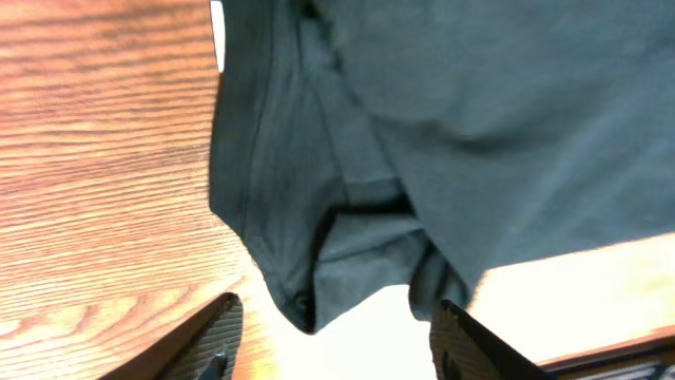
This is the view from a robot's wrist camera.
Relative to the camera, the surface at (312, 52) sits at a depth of 14.9 centimeters.
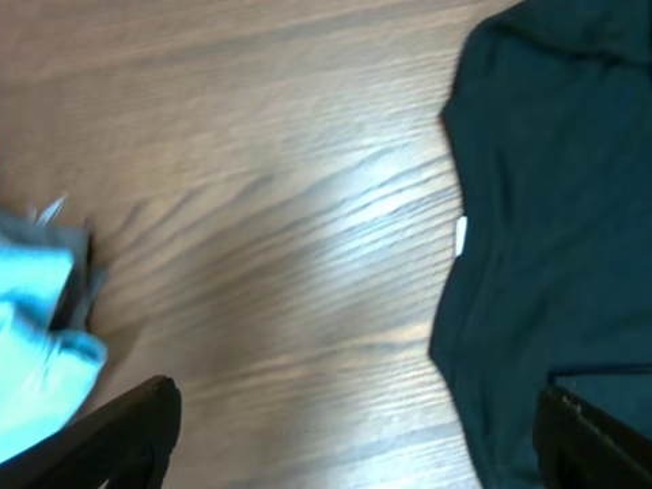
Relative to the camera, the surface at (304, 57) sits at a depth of 29.3 centimeters.
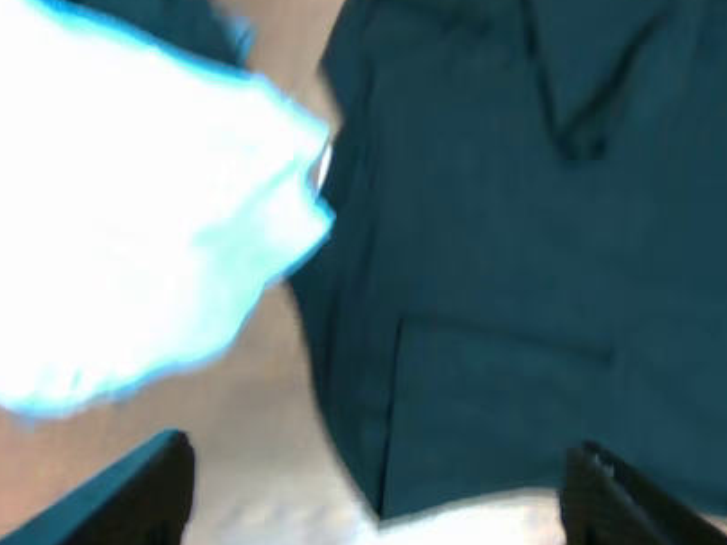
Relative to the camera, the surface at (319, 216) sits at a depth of 33.5 centimeters.
